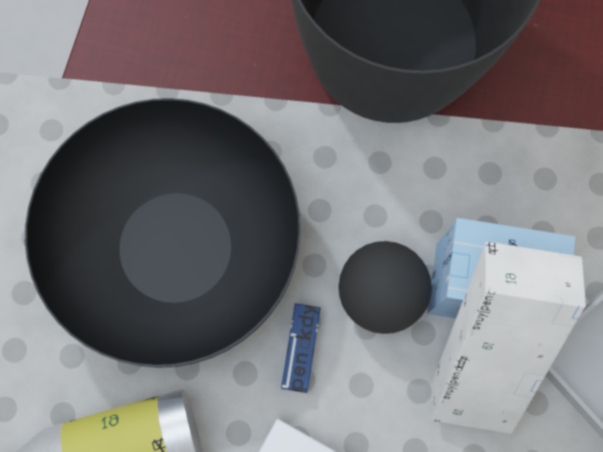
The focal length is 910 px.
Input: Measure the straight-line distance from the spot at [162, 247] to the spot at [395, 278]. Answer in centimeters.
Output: ~15.6 centimeters
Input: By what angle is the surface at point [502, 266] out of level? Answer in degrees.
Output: ~27 deg
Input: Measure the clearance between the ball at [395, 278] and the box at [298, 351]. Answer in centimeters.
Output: ~1.4 centimeters
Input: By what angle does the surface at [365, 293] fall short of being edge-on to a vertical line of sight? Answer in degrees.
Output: ~55 deg
